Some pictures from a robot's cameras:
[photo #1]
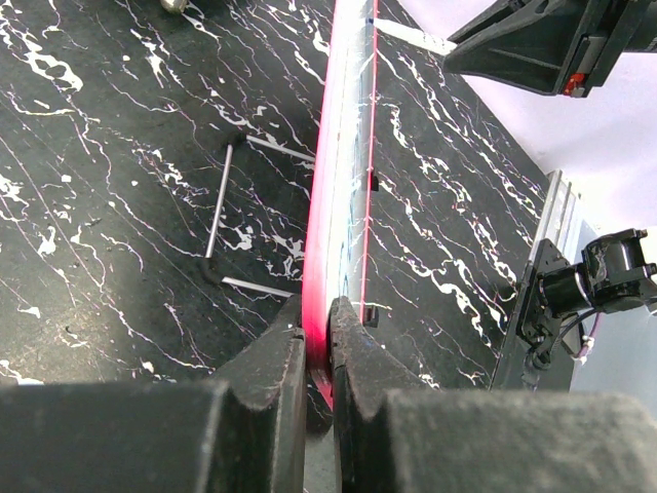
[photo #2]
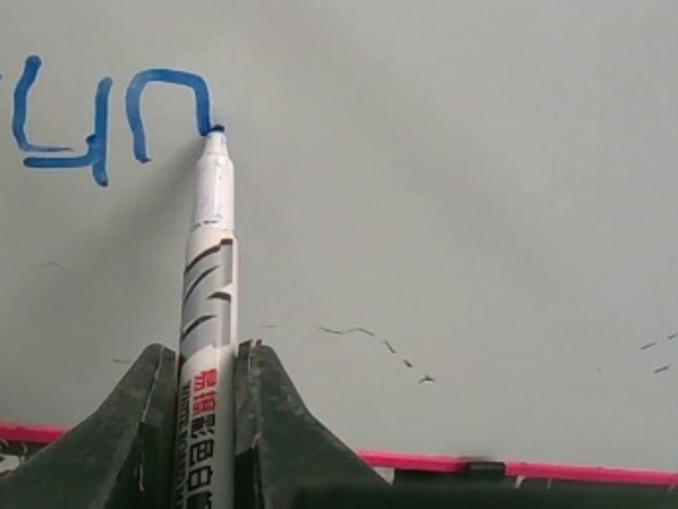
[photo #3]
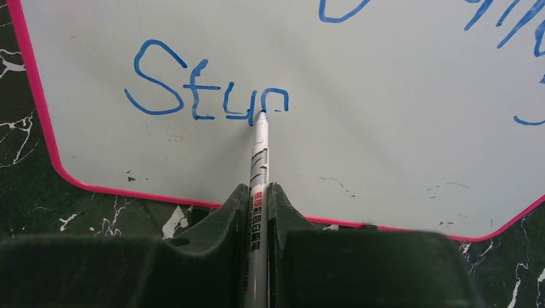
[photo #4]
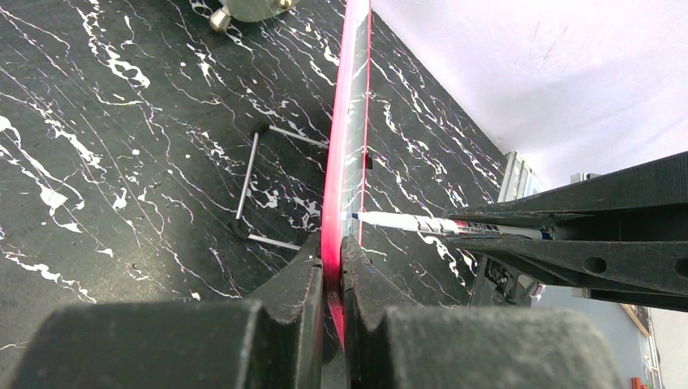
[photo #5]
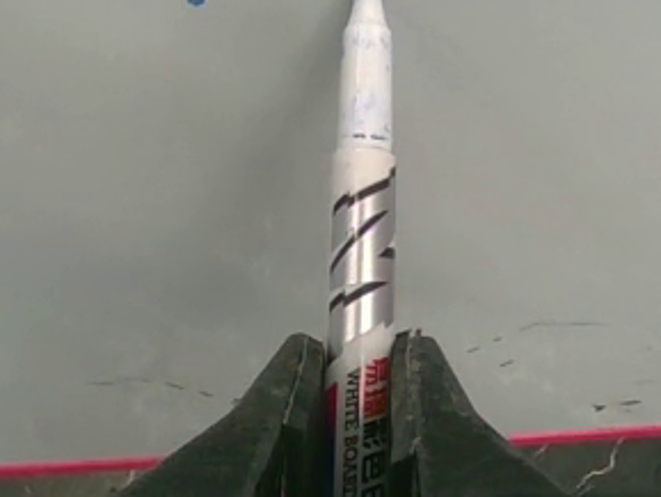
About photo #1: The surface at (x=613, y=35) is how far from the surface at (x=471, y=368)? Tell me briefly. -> roughly 35.6 cm
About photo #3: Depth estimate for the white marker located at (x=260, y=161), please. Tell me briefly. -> Roughly 15.3 cm from the viewpoint.
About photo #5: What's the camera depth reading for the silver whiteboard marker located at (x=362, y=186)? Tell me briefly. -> It's roughly 14.7 cm from the lens.
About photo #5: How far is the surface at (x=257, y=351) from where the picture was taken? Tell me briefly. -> The surface at (x=257, y=351) sits about 25.9 cm away.
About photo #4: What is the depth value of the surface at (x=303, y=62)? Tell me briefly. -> 53.7 cm, roughly.
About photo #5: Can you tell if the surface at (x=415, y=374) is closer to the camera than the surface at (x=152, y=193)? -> Yes.
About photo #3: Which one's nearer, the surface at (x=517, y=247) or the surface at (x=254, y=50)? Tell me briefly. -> Looks like the surface at (x=254, y=50).
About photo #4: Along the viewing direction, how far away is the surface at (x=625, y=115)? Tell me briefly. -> About 67.4 cm.
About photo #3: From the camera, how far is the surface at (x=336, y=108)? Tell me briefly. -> The camera is 18.6 cm from the surface at (x=336, y=108).
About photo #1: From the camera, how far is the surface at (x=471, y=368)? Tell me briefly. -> Maybe 50.0 cm.
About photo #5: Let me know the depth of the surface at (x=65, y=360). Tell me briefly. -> Around 25.7 cm.
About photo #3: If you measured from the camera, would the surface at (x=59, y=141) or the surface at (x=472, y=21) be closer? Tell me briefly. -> The surface at (x=472, y=21) is closer.
